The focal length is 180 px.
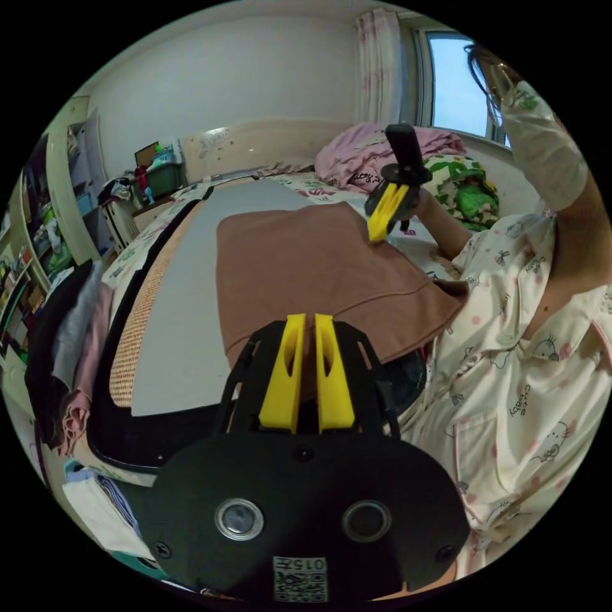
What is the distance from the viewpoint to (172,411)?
0.515 feet

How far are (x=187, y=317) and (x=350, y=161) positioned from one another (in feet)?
4.467

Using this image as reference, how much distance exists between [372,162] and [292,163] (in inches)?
47.40

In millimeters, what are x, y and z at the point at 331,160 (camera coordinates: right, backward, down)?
(183, -1153, -1250)

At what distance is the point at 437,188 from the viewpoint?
26.55 inches

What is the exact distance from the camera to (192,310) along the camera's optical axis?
263 mm

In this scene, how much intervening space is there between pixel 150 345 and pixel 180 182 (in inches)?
112.73

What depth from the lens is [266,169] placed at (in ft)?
5.509

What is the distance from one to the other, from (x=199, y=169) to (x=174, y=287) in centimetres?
281.3

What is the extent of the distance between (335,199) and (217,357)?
892 mm

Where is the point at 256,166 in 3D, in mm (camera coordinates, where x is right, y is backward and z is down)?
(-768, -2039, -2157)

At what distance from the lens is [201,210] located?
0.785 metres

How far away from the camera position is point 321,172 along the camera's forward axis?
1.249 m

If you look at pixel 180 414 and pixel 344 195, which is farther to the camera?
pixel 344 195

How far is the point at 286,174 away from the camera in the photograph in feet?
5.062

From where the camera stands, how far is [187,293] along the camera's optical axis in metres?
0.291

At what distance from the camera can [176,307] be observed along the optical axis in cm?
26.7

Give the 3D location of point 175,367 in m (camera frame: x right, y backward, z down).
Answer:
(-0.179, -0.195, 0.073)

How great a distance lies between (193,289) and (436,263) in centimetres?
59.7
